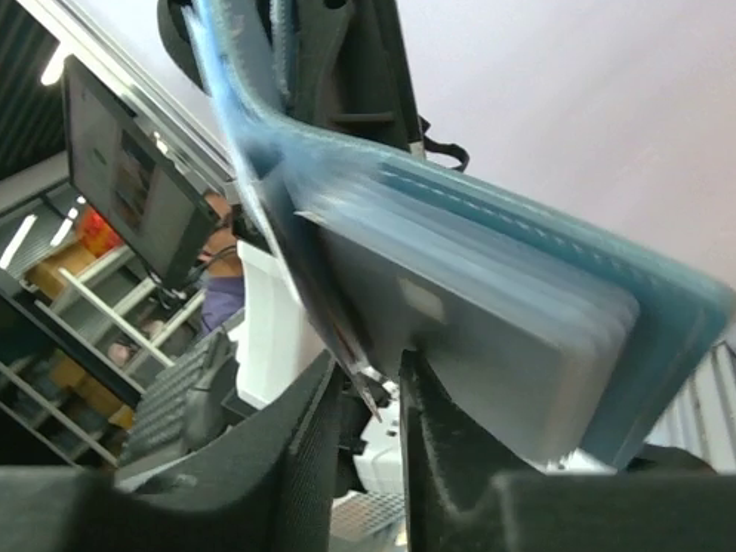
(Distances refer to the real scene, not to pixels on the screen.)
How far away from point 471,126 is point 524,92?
6.3 centimetres

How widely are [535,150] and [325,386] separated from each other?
0.579m

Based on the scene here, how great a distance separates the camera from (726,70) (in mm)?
556

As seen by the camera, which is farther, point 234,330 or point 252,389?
point 234,330

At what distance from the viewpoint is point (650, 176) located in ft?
2.046

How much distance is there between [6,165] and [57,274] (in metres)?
0.861

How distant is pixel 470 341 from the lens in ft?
0.400

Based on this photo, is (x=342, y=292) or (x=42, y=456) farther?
(x=42, y=456)

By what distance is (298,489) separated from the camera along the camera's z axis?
0.267 feet

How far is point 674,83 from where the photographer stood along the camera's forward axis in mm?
574

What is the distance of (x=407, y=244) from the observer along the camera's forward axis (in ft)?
0.385

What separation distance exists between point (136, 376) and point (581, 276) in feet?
15.148

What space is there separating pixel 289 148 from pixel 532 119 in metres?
0.547

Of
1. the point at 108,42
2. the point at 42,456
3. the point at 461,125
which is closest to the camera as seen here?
the point at 461,125

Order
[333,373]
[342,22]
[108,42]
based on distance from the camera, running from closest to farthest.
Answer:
[333,373] < [342,22] < [108,42]

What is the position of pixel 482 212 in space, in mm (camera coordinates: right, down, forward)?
(21, -11, 115)

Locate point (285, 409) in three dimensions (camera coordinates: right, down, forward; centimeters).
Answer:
(-1.3, 2.2, 10.4)

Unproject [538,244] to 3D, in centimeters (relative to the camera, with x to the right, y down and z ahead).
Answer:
(3.0, -0.5, 11.0)

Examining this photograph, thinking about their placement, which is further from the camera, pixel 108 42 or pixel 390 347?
pixel 108 42

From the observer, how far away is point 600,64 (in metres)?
0.586

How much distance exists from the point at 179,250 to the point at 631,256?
2.257 feet

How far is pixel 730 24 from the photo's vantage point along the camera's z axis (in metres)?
0.538

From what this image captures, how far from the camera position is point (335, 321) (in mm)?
152
